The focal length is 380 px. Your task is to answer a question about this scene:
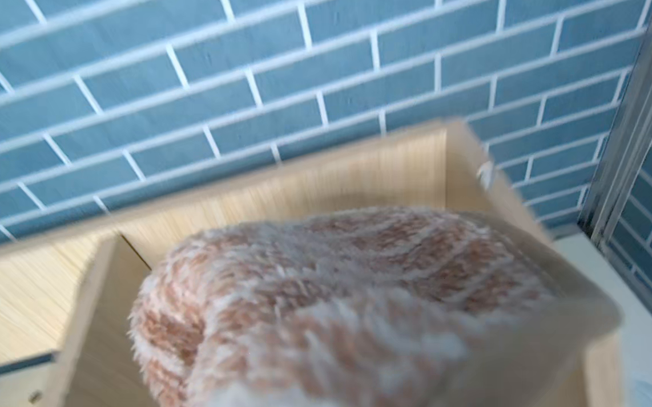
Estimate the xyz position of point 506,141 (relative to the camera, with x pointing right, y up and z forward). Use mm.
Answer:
(225, 71, 504)

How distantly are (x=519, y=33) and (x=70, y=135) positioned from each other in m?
0.471

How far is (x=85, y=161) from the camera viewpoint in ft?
1.329

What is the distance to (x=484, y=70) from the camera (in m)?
0.436

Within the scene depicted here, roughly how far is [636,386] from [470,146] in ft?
1.425

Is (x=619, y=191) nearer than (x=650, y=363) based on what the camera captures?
No

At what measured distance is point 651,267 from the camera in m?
0.550

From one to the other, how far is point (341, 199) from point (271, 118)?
0.225 metres

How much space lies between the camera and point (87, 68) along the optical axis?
350 millimetres

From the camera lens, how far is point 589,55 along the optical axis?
0.450 metres

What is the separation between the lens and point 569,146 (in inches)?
20.90

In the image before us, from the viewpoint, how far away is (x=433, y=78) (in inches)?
16.87

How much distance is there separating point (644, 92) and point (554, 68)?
11.7cm

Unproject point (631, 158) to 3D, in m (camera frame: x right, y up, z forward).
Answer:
(0.392, 0.053, 0.522)

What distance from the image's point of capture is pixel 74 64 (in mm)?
346

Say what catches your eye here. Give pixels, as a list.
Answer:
- bunched cloth [318, 351]

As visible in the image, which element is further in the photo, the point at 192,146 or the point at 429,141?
the point at 192,146
